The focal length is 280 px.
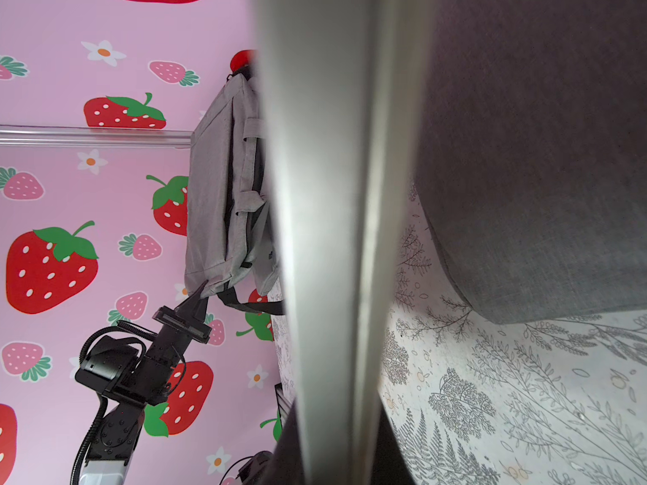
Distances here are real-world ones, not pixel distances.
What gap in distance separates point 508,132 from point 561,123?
0.024 m

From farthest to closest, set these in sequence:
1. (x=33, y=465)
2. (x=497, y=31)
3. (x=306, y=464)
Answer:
(x=33, y=465) → (x=497, y=31) → (x=306, y=464)

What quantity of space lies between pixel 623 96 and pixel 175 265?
889mm

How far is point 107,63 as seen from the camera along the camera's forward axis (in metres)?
0.563

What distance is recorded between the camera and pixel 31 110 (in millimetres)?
649

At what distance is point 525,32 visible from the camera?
0.135 metres

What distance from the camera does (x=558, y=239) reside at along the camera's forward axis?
140mm

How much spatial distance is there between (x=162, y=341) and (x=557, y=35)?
1.867 ft

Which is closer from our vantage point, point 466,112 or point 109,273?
point 466,112

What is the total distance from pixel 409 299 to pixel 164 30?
594 mm

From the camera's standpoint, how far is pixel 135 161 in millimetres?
800

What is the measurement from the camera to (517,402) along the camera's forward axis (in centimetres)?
20.1

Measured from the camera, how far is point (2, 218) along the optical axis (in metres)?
0.676

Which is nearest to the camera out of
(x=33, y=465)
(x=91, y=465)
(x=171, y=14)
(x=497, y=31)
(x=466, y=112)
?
(x=497, y=31)

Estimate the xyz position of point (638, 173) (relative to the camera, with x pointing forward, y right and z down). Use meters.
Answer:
(0.111, 0.130, -0.026)

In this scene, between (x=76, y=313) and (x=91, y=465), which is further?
(x=76, y=313)

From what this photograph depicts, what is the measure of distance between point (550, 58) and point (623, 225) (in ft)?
0.256

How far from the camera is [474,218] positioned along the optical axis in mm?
179

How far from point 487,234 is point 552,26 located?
0.100 metres

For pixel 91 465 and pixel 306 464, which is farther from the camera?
pixel 91 465

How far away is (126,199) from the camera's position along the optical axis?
2.562ft

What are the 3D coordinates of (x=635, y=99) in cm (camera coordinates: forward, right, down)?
(10.7, 12.4, -5.3)

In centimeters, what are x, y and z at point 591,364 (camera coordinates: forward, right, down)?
(15.9, 15.6, 6.6)
